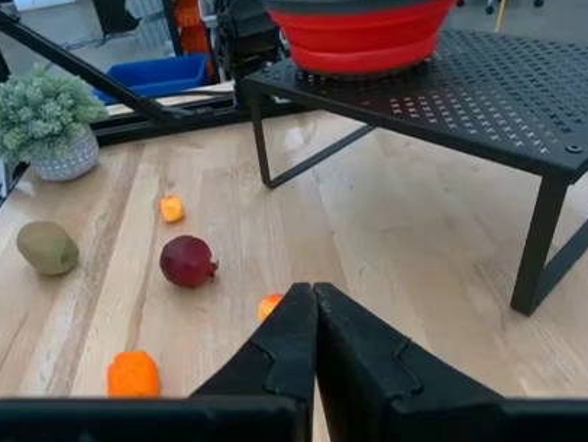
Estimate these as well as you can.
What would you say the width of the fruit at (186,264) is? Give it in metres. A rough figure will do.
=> 0.05 metres.
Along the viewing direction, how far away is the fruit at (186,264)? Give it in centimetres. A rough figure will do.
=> 42 centimetres.
